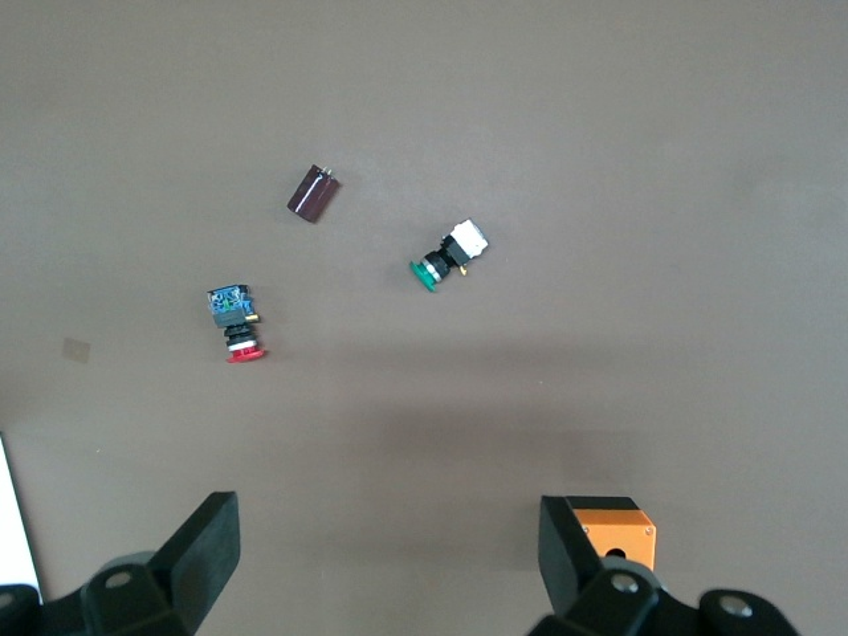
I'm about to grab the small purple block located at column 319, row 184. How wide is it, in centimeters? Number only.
3.4
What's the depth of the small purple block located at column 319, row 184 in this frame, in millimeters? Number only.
513
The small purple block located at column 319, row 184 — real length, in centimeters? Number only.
5.3
